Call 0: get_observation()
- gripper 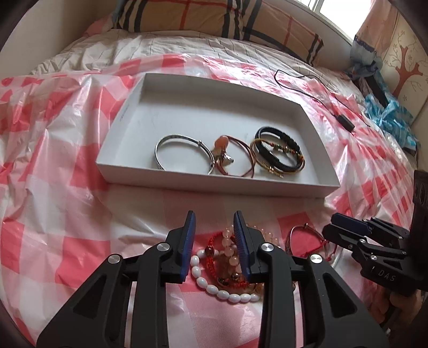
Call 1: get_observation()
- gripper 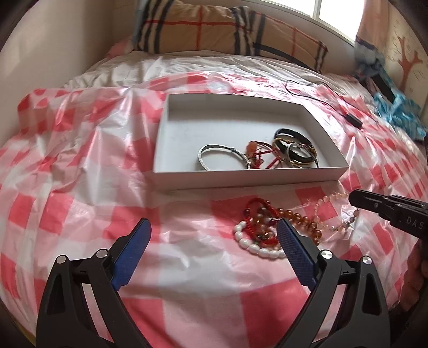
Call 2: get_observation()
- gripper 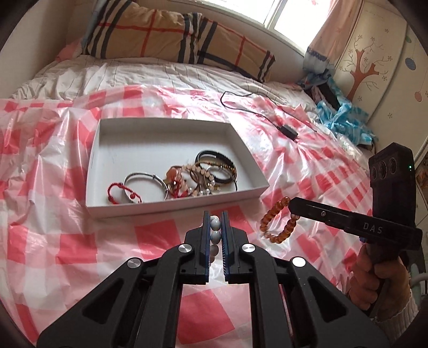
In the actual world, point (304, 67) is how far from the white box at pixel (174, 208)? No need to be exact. 1583 millimeters
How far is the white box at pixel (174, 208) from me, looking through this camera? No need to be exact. 217 millimeters
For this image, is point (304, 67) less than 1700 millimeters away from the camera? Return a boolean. true
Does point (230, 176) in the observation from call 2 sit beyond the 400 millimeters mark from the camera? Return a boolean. false
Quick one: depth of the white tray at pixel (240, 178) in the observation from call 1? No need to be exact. 183 millimeters
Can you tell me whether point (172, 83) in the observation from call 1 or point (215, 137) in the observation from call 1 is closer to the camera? point (215, 137) in the observation from call 1
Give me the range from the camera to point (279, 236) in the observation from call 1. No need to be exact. 104 millimeters
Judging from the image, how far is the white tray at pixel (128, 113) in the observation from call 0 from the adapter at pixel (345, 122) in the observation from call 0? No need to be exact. 582 millimeters
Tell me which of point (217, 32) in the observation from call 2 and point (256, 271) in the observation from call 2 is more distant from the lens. point (217, 32) in the observation from call 2
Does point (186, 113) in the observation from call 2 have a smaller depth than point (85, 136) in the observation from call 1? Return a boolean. false
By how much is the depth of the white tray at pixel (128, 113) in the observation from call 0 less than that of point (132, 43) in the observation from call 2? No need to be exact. 370 millimeters
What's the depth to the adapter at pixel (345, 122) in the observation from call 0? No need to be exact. 386 millimeters
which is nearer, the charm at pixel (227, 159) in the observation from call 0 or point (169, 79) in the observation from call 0 the charm at pixel (227, 159) in the observation from call 0
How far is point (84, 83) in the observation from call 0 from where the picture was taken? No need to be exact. 176 millimeters
